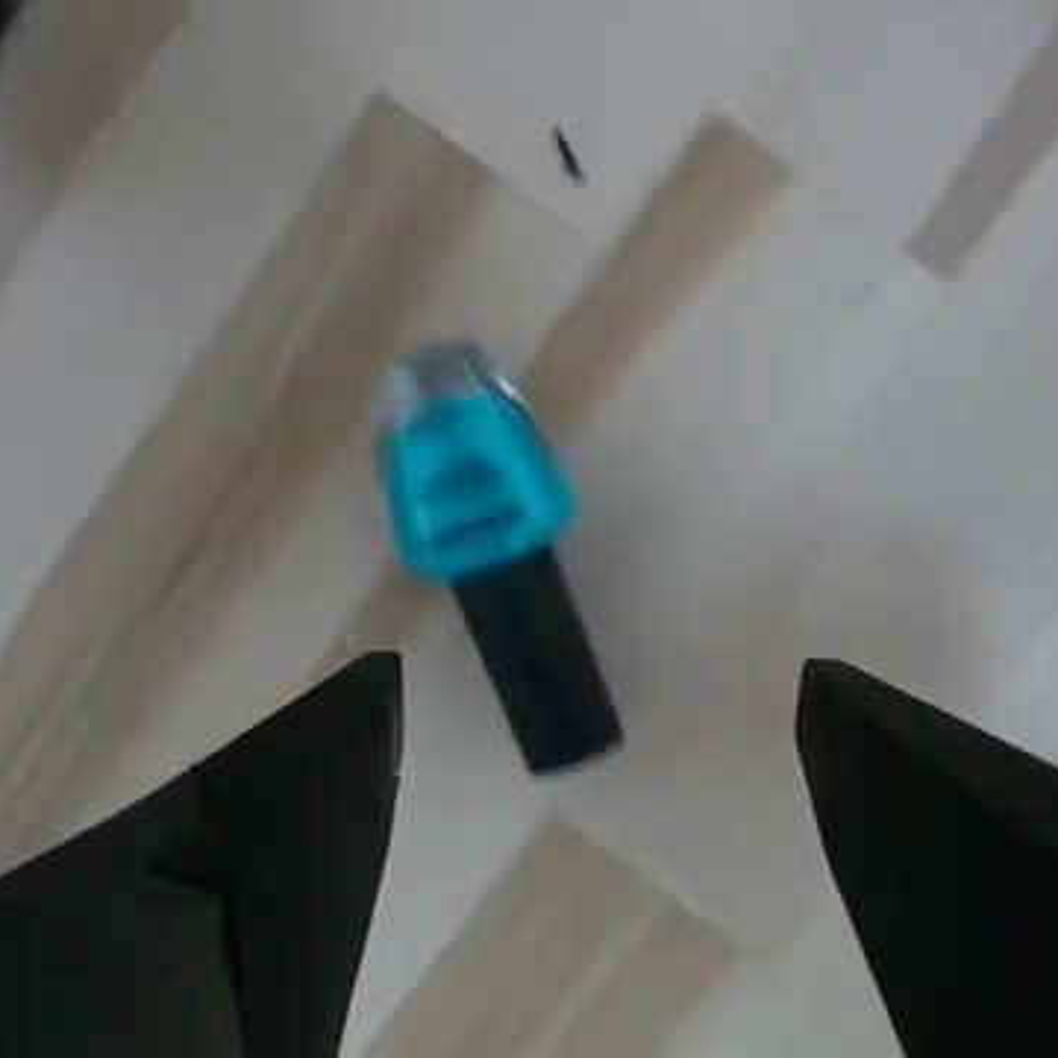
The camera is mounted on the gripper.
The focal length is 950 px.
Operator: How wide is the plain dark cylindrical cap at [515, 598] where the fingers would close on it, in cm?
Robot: About 1.5 cm.
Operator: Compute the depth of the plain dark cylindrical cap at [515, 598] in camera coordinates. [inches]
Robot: About 5.3 in.
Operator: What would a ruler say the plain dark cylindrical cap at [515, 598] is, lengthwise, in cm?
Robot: About 3.1 cm.
